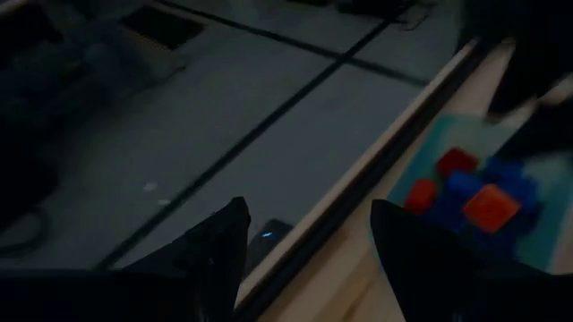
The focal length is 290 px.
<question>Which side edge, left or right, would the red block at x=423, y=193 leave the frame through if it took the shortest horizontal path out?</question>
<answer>right</answer>
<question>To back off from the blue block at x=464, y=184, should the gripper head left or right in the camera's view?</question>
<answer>left</answer>
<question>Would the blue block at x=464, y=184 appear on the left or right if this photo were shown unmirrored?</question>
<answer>right</answer>
